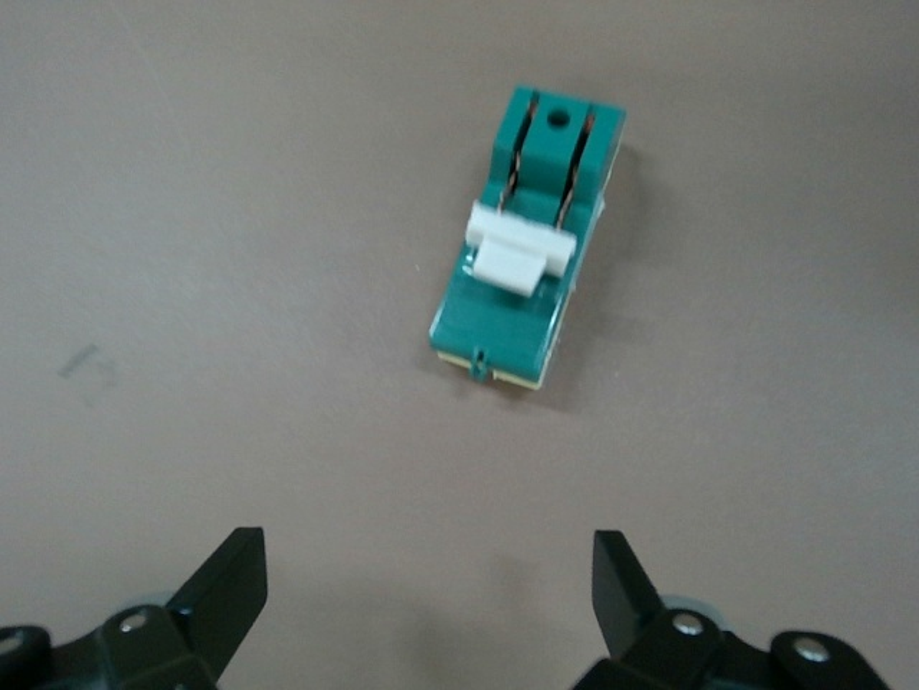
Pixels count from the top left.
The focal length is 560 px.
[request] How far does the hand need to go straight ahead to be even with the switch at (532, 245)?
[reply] 1.5 inches
